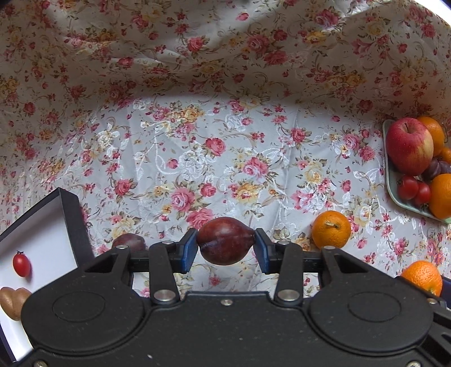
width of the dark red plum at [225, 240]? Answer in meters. Somewhere near 0.035 meters.
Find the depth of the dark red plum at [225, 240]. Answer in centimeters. That's 13.0 centimeters.
